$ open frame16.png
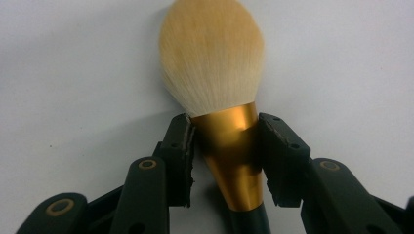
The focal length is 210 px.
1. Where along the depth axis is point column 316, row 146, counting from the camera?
118 mm.
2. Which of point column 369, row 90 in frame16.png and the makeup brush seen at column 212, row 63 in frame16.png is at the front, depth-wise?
The makeup brush seen at column 212, row 63 in frame16.png.
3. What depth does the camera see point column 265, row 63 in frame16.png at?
115 mm.
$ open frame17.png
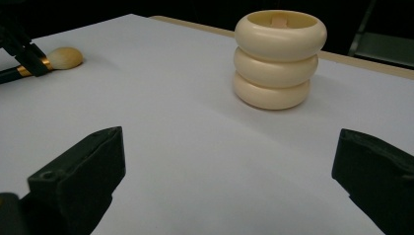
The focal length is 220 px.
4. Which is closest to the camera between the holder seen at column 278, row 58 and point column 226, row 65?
The holder seen at column 278, row 58.
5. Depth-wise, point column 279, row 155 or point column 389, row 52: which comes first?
Point column 279, row 155.
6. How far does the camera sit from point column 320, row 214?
168 mm.
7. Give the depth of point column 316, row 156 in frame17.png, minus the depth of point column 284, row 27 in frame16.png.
97 mm.
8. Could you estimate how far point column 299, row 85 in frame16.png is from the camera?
116 mm.
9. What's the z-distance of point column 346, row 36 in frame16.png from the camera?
116 mm.
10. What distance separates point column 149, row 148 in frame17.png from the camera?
229 mm.
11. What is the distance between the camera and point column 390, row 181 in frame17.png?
64 mm.
